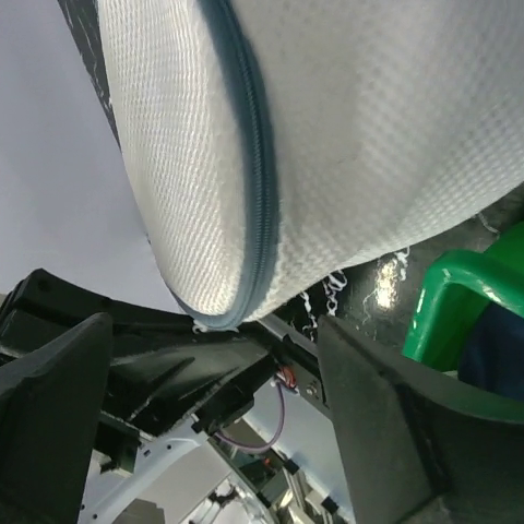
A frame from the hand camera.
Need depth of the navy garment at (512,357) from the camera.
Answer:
20.4 cm
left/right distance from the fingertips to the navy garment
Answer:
right 14.4 cm
